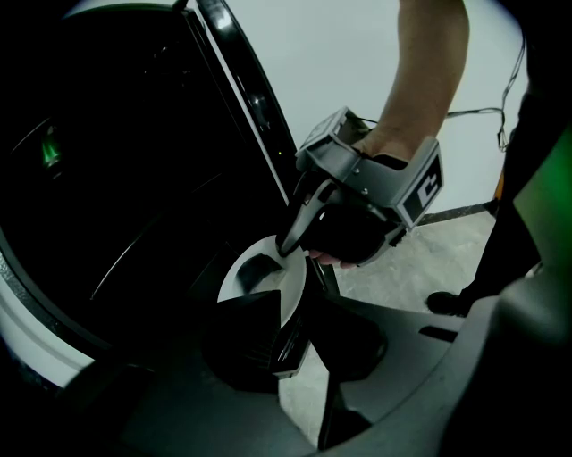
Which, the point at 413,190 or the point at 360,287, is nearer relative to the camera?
the point at 413,190

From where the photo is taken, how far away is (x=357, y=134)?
122 mm

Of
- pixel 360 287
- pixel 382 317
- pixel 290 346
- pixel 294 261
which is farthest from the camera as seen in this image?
pixel 360 287

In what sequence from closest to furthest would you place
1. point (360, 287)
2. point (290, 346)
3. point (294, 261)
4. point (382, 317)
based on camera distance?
1. point (382, 317)
2. point (294, 261)
3. point (290, 346)
4. point (360, 287)

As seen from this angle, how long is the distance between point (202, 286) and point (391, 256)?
34.20 inches

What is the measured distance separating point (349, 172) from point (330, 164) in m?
0.016

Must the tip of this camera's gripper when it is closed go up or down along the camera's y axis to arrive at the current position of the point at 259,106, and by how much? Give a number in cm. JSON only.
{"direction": "up", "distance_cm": 23.9}

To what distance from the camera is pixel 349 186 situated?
9.5 cm

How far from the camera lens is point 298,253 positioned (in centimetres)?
15.3

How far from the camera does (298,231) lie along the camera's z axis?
5.63 inches

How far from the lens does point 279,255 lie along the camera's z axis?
16.7cm

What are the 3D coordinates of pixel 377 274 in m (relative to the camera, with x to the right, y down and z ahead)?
(0.444, 0.237, 0.588)

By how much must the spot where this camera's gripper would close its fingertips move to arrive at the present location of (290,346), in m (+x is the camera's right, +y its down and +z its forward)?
(-0.002, 0.409, 0.311)

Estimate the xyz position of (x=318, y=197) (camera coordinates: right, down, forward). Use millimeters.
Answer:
(28, -28, 124)

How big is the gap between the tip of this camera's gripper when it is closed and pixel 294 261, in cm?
4.3

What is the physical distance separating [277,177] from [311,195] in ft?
0.443

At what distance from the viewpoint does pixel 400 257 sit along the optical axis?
0.592m

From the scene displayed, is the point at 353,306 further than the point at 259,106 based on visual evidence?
No

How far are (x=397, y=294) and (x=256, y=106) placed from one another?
2.626 ft

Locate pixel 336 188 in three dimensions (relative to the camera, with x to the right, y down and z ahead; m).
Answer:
(0.043, -0.036, 0.118)

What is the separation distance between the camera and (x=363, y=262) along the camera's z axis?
0.120m

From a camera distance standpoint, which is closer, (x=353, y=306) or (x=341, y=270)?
(x=353, y=306)

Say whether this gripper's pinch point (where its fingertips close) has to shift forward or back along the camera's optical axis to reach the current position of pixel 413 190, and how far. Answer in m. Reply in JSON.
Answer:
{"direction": "back", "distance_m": 0.051}

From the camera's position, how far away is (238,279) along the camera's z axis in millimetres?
157

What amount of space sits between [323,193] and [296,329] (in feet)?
1.850

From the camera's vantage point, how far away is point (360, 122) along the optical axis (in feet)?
0.381

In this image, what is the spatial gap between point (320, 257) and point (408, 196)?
0.341ft
